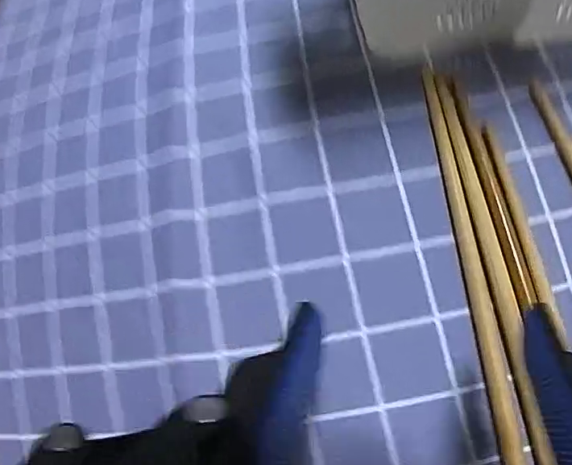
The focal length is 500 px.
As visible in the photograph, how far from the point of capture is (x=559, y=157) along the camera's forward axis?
17.6 cm

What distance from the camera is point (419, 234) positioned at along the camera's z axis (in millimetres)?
178

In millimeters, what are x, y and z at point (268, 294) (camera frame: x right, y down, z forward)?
(-7, 23, 183)

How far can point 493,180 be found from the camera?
17.5 cm

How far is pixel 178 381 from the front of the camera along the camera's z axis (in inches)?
7.09

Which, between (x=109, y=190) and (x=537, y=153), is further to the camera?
(x=109, y=190)

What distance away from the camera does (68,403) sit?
0.186m

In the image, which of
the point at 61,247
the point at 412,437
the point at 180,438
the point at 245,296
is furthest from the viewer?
the point at 61,247

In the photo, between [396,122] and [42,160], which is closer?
[396,122]

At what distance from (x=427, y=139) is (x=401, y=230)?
0.129 ft

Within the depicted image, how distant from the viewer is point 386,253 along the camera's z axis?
0.587 feet

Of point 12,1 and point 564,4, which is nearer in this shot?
point 564,4

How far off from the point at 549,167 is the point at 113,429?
0.668 ft

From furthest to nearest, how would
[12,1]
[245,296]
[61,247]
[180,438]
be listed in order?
[12,1] → [61,247] → [245,296] → [180,438]

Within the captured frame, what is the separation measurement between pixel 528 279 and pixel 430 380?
0.166 ft

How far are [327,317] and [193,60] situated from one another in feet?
0.433

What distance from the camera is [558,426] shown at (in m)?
0.081

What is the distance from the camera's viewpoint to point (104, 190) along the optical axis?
210 millimetres

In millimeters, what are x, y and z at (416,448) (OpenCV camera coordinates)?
(41, 76, 157)

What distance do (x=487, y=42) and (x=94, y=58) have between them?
0.639 feet

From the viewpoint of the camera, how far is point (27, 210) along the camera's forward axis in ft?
0.711

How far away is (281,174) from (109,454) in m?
0.135

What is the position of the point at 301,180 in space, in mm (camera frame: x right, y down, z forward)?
(6, -20, 193)
